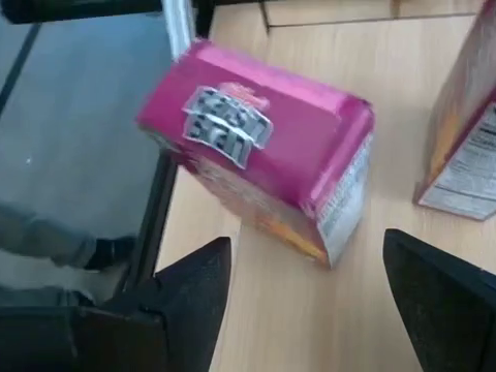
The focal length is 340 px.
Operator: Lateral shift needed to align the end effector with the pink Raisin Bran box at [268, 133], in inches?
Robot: Best guess: 0.5 in left.
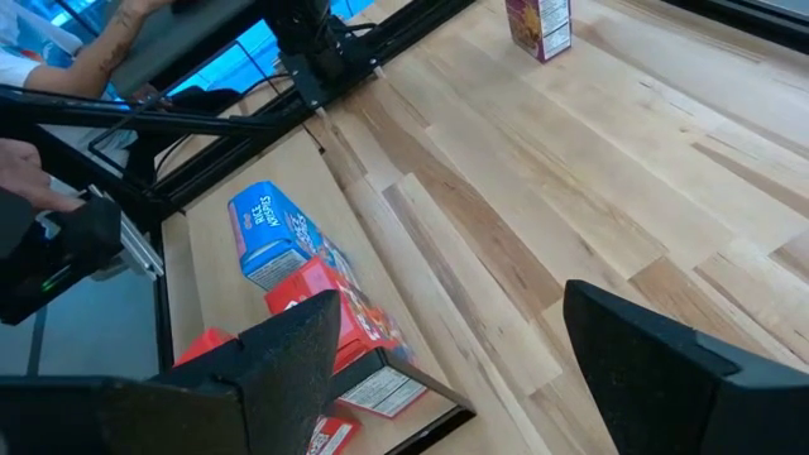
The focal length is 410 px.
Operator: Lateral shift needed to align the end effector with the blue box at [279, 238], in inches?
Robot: Best guess: 3.9 in left.
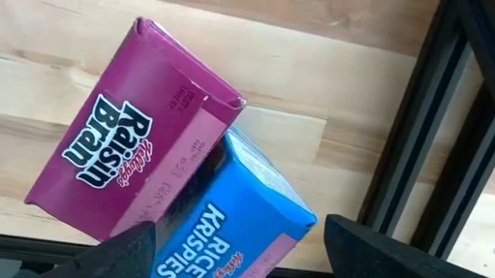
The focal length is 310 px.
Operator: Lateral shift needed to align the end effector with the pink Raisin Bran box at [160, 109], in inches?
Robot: Best guess: 1.0 in left.
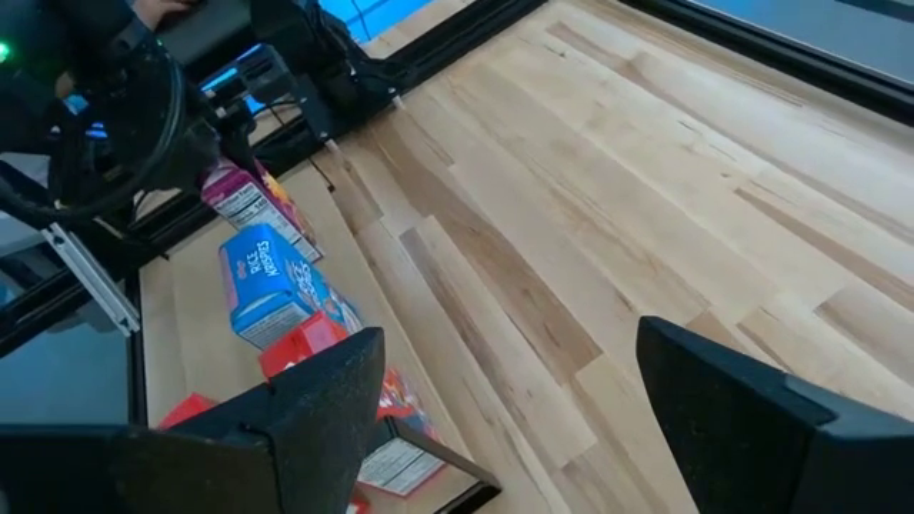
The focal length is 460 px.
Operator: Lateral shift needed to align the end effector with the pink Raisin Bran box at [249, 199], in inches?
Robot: Best guess: 7.5 in left.
